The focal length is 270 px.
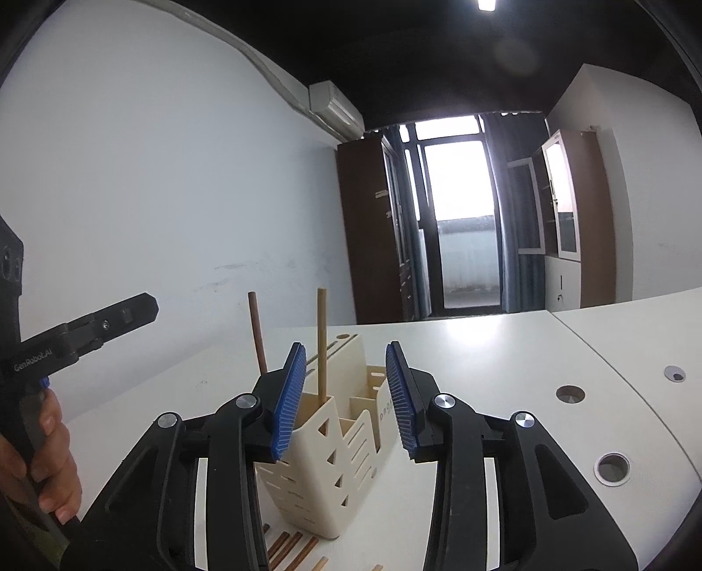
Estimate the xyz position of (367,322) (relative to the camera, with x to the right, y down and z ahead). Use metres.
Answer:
(0.145, 0.311, 2.409)

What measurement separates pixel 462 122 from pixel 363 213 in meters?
1.88

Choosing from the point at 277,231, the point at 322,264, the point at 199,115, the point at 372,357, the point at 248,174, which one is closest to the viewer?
the point at 372,357

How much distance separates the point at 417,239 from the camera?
3023 millimetres

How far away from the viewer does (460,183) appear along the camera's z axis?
2836 millimetres

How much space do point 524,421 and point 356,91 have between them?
301.4 cm

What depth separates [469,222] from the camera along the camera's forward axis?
9.548ft

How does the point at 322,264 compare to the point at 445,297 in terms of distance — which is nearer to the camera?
the point at 322,264

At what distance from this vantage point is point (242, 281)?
115.0 cm

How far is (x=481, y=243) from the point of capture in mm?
2903

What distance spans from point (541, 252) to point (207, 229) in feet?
9.38

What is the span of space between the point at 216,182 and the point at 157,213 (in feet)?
1.14

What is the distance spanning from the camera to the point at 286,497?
7.29 inches

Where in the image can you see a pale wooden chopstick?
(321, 347)

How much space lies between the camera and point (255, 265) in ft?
4.07

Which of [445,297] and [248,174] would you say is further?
[445,297]

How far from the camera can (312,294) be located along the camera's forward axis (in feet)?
5.73

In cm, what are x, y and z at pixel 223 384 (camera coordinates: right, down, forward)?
(-30.8, 23.3, 57.0)
